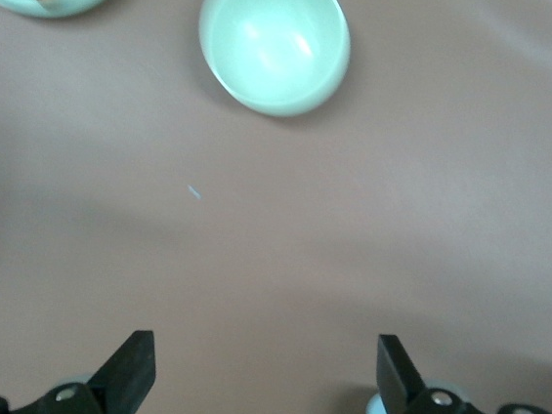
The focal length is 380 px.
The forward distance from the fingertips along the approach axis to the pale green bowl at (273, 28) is 25 cm.
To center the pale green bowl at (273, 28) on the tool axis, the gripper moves 1 cm to the left and 23 cm up.
